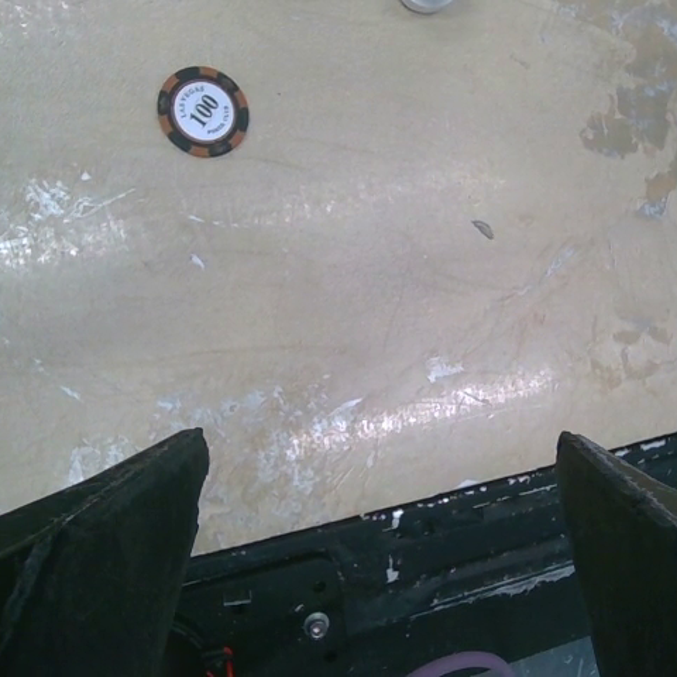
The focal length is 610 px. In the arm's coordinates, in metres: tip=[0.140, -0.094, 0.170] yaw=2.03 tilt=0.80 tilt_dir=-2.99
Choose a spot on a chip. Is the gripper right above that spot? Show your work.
Chip: at (203, 113)
Spot straight below the gripper: (297, 363)
Offset right in the picture ~ -0.043 m
Offset up in the picture ~ 0.117 m
Picture right, in the arm's axes = (cos(yaw), sin(yaw)) = (cos(2.03), sin(2.03)) = (-0.443, 0.896)
Picture up, in the arm's axes = (-sin(yaw), cos(yaw)) = (-0.896, -0.443)
Move = offset right * picture right + offset up * picture up = -0.043 * (-0.443, 0.896) + 0.117 * (-0.896, -0.443) = (-0.086, -0.090) m
Goal = tip + move = (0.140, -0.094) + (-0.086, -0.090) = (0.054, -0.184) m
Length of the move = sqrt((-0.086)**2 + (-0.090)**2) = 0.124 m
Lined up (within 0.02 m)? 0.124 >= 0.02, so no
